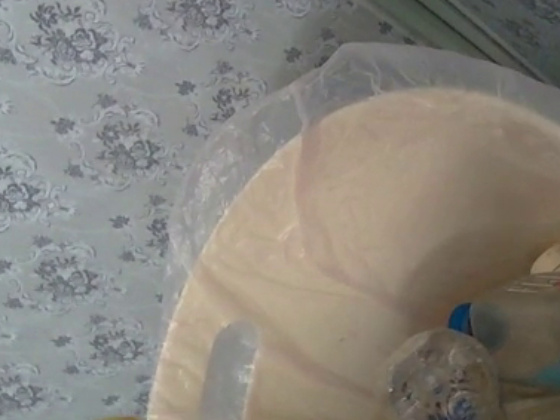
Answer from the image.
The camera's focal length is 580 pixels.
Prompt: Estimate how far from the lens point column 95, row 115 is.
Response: 419 mm

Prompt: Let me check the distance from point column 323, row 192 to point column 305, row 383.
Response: 127 mm

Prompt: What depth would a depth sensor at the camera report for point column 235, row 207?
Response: 286 mm

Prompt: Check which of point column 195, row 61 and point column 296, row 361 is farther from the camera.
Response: point column 195, row 61

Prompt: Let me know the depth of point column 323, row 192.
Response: 289 mm

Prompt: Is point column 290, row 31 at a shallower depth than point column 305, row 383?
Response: no

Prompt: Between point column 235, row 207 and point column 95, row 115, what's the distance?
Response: 181 mm

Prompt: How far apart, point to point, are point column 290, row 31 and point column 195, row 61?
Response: 77 mm

